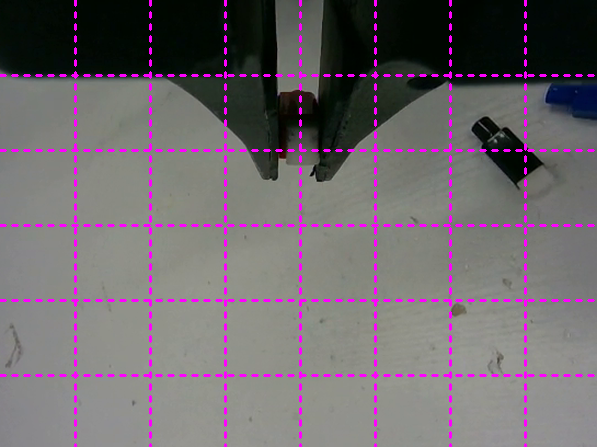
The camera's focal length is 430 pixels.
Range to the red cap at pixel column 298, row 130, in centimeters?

11.8 centimetres

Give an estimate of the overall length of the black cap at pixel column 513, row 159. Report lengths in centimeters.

4.1 centimetres

